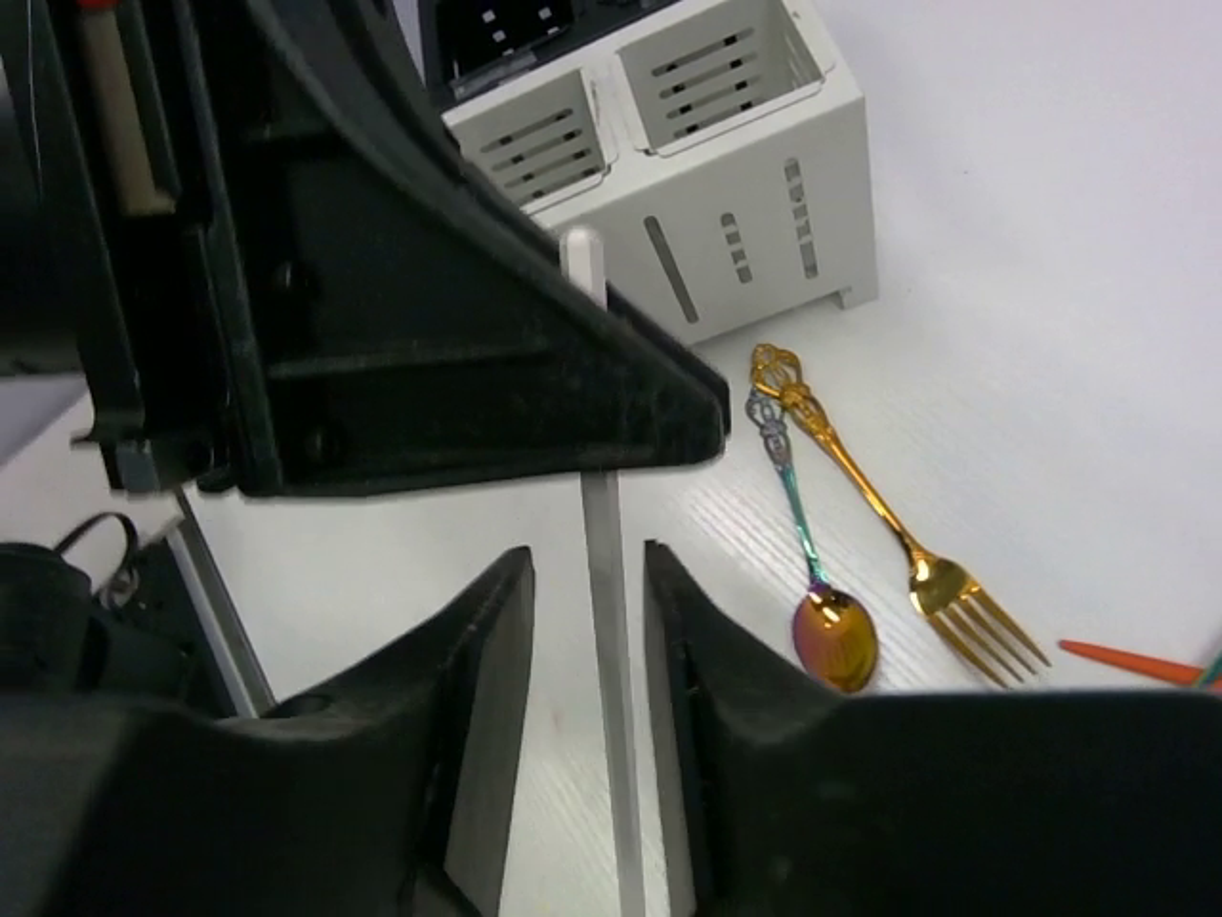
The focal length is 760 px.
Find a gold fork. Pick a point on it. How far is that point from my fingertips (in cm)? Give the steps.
Where the fingertips would meet: at (588, 561), depth ≈ 14.9 cm
Gold fork: at (951, 600), depth ≈ 31.8 cm
Forward = object depth - fingertip depth = 31.8 - 14.9 = 16.9 cm
Right of the fingertips ≈ 14.8 cm
Down from the fingertips ≈ 3.9 cm
Straight-line distance = √(forward² + right² + down²) = √(16.9² + 14.8² + 3.9²) = 22.8 cm
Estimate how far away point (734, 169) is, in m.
0.30
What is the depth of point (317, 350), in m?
0.13
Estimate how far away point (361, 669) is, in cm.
8.7
